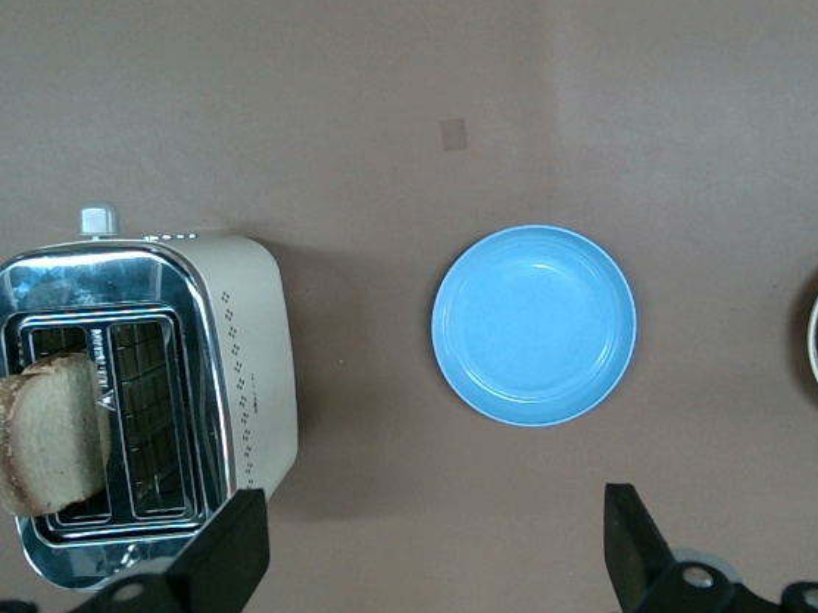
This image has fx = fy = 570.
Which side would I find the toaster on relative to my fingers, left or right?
From what I can see, left.
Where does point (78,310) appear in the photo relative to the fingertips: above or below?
In the photo, point (78,310) is above the fingertips.
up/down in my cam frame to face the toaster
Go up to aim at the toaster.
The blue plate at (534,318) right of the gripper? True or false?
True
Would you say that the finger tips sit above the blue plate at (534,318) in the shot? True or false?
False.
